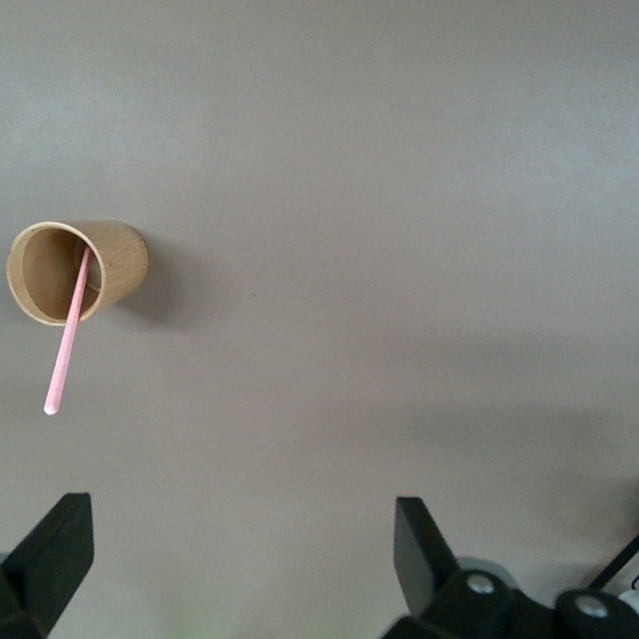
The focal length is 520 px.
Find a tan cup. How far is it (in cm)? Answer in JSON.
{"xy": [44, 260], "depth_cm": 44.8}
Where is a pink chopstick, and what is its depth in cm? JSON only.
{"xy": [59, 376], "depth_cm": 36.4}
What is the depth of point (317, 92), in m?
0.49
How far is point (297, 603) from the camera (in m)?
0.61
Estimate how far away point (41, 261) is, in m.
0.44
